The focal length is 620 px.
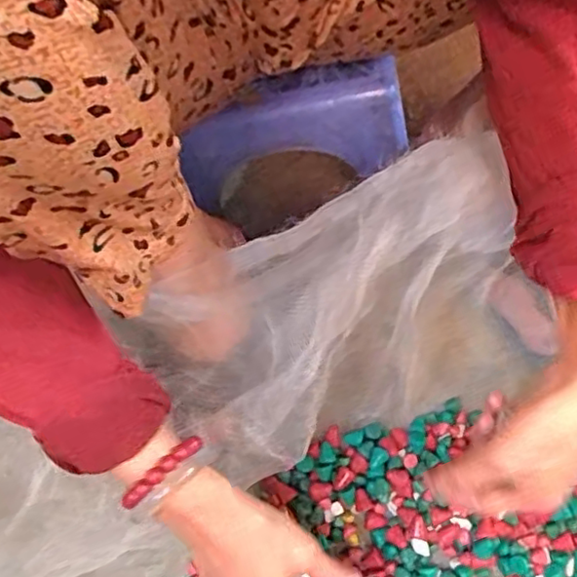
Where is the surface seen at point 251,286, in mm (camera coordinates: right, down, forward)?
(-23, 1, 440)

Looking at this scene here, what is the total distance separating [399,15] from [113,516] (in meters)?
0.380

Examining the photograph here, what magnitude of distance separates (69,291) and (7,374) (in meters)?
0.057

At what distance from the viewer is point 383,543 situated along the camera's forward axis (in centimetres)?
42.9

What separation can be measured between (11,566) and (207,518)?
182 mm

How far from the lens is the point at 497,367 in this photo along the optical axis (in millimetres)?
474

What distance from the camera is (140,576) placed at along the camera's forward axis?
449mm

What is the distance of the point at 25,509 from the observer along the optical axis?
46.2 cm

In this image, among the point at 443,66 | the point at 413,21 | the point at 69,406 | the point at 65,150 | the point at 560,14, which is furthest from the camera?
the point at 443,66

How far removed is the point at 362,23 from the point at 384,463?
30.2cm

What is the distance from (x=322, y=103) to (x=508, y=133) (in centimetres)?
24.5

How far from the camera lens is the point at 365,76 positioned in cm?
53.8

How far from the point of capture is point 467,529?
16.49 inches

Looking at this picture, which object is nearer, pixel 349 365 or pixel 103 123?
pixel 103 123

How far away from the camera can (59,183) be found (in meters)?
0.251

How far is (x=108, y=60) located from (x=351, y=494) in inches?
12.68

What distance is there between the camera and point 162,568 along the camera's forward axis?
45.1 cm

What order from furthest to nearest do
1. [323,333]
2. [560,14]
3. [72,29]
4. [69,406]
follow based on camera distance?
[323,333], [69,406], [560,14], [72,29]

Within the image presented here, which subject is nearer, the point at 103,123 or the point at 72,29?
the point at 72,29

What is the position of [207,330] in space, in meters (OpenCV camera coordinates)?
(-0.056, 0.033, 0.460)

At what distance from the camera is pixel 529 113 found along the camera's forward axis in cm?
30.9

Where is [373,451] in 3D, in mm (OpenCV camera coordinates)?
(63, 122, 447)

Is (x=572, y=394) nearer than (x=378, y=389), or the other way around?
(x=572, y=394)
